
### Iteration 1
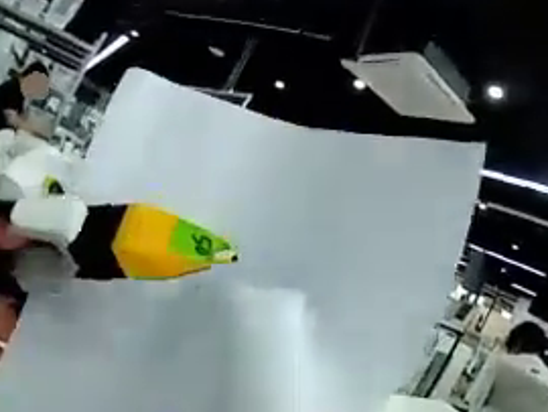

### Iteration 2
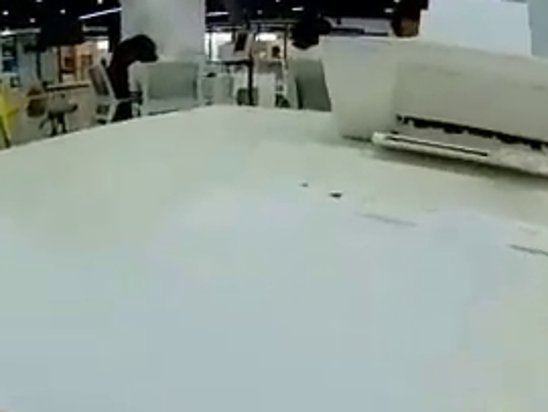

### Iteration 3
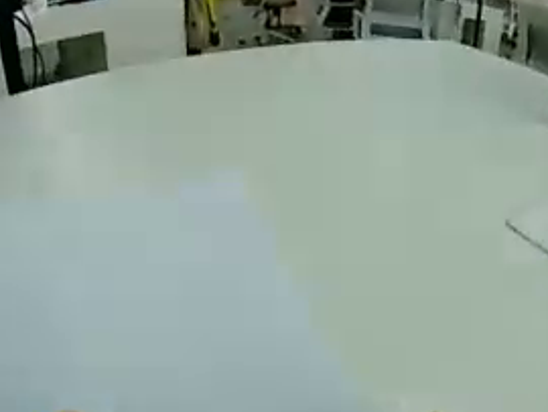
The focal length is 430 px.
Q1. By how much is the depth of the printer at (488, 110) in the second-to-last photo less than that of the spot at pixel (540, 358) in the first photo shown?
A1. 1.60 metres.

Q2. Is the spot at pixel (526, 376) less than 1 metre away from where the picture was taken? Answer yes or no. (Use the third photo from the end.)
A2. No.

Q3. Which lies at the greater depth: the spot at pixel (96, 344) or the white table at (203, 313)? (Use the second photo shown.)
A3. The white table at (203, 313).

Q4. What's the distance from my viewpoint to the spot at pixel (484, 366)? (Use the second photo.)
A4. 0.15 metres.

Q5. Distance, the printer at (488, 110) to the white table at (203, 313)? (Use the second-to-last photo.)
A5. 0.51 metres.

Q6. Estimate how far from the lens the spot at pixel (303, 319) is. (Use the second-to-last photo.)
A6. 0.18 metres.

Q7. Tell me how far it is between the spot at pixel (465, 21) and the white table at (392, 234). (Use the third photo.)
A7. 3.52 metres.

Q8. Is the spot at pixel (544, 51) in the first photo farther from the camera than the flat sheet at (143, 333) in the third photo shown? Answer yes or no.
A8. Yes.

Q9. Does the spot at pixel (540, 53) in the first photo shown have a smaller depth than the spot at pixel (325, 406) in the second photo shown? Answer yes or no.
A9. No.

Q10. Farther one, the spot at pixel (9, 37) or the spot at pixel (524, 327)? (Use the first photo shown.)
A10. The spot at pixel (9, 37).

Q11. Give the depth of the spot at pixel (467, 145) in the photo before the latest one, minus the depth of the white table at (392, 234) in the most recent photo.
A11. 0.32 metres.

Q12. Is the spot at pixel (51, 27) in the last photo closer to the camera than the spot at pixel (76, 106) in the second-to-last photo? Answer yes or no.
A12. Yes.

